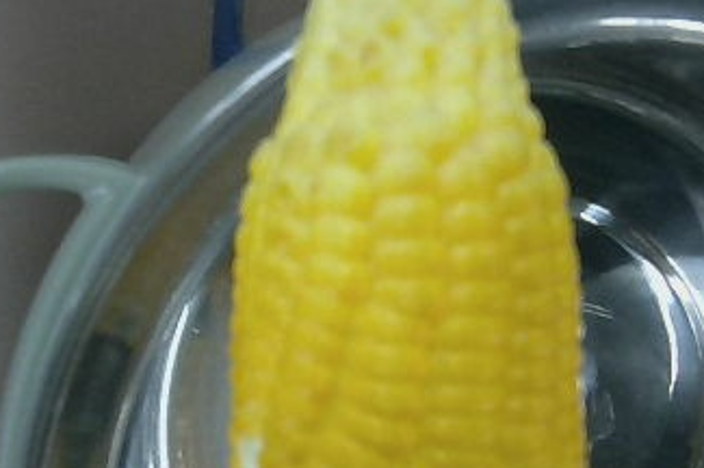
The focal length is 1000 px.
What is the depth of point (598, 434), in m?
0.297
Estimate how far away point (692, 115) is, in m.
0.245
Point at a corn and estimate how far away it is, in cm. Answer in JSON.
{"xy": [410, 430], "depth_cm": 10.5}
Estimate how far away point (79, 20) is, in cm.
28.7
